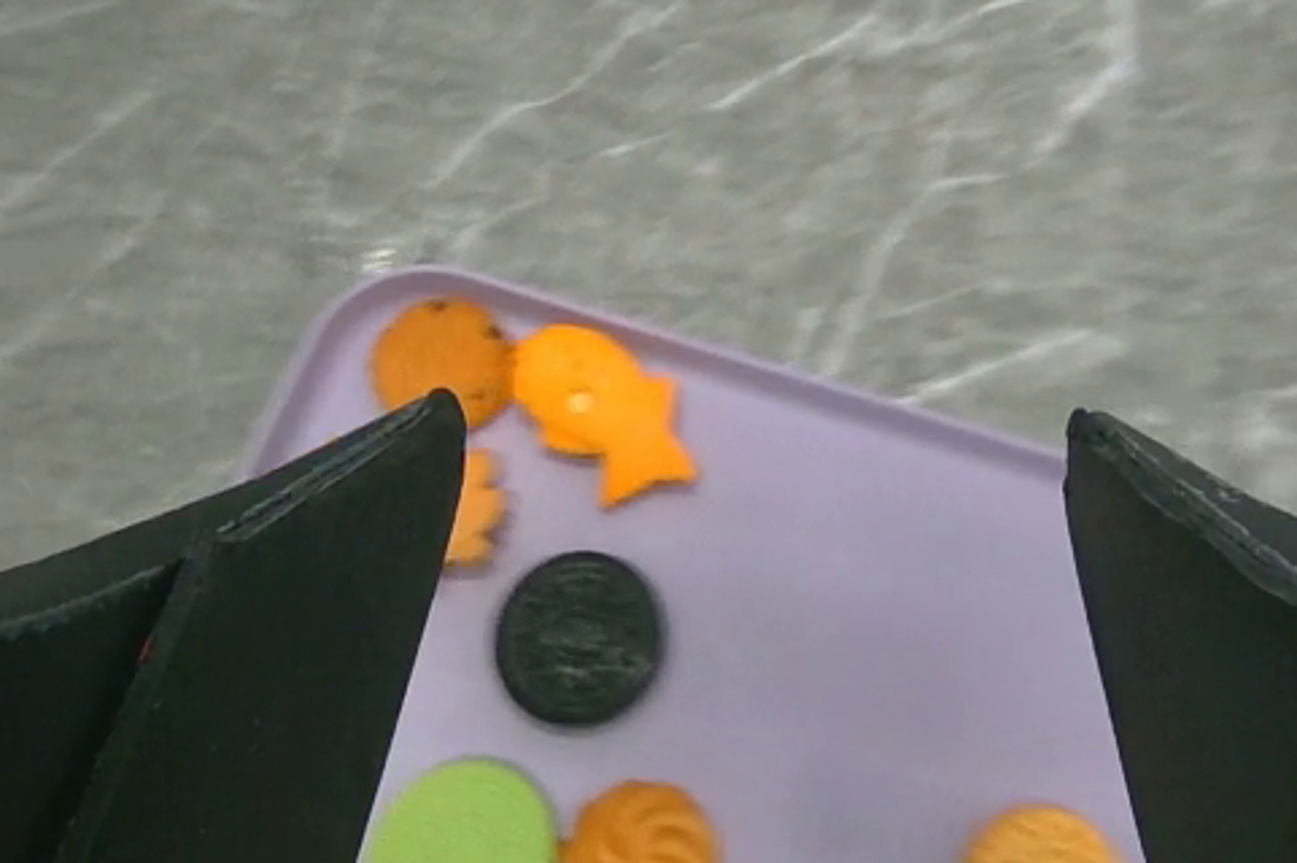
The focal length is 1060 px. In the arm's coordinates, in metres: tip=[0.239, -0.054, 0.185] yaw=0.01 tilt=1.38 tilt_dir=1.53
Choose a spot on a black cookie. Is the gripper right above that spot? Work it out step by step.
Black cookie: pixel (581, 621)
Spot straight below the gripper: (627, 632)
Offset right in the picture ≈ -0.012 m
Offset up in the picture ≈ 0.002 m
Picture right, in the arm's axes = (cos(yaw), sin(yaw)) = (cos(0.01), sin(0.01)) = (1.000, 0.010)
Picture up, in the arm's axes = (-sin(yaw), cos(yaw)) = (-0.010, 1.000)
Move = offset right × picture right + offset up × picture up = -0.012 × (1.000, 0.010) + 0.002 × (-0.010, 1.000) = (-0.012, 0.002) m
New position = tip + move = (0.239, -0.054) + (-0.012, 0.002) = (0.227, -0.052) m
Length of the move = √((-0.012)² + 0.002²) = 0.012 m
Lined up (within 0.02 m)? 0.012 < 0.02, so yes
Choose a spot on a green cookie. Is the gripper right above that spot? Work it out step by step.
Green cookie: pixel (462, 850)
Spot straight below the gripper: (627, 632)
Offset right in the picture ≈ -0.035 m
Offset up in the picture ≈ -0.054 m
Picture right, in the arm's axes = (cos(yaw), sin(yaw)) = (cos(0.01), sin(0.01)) = (1.000, 0.010)
Picture up, in the arm's axes = (-sin(yaw), cos(yaw)) = (-0.010, 1.000)
Move = offset right × picture right + offset up × picture up = -0.035 × (1.000, 0.010) + (-0.054) × (-0.010, 1.000) = (-0.034, -0.054) m
New position = tip + move = (0.239, -0.054) + (-0.034, -0.054) = (0.205, -0.108) m
Length of the move = √((-0.034)² + (-0.054)²) = 0.064 m
Lined up (within 0.02 m)? 0.064 ≥ 0.02, so no
